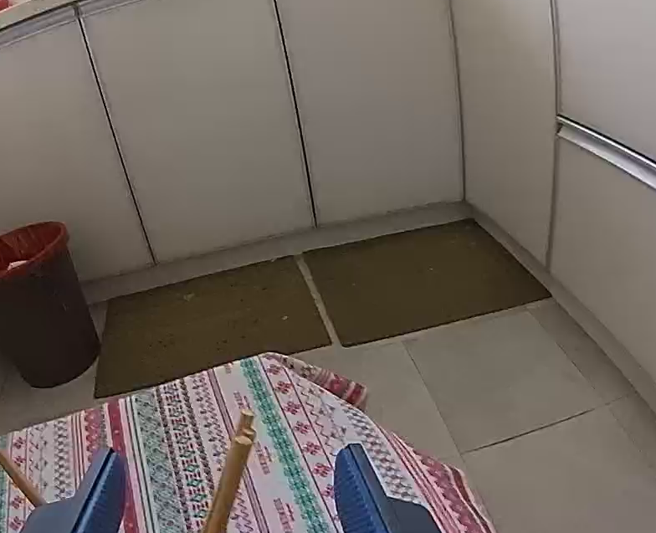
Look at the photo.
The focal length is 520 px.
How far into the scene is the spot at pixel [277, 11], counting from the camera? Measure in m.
1.007 meters
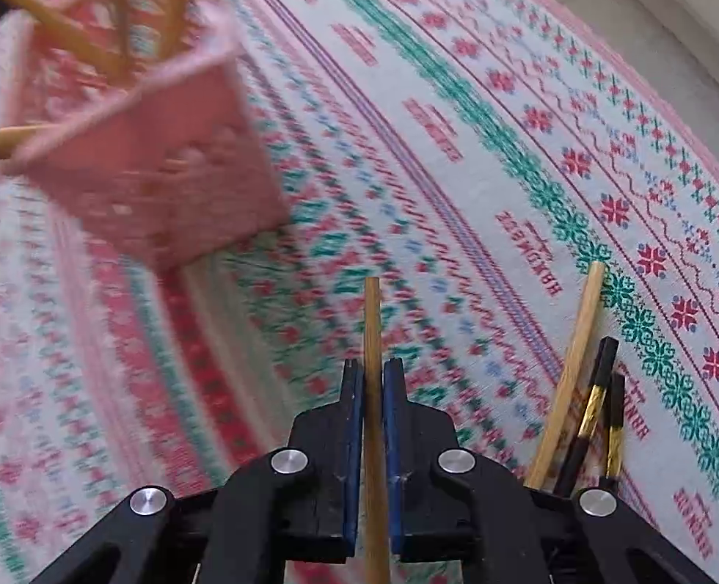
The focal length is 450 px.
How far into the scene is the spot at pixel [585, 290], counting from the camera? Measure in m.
0.169 meters
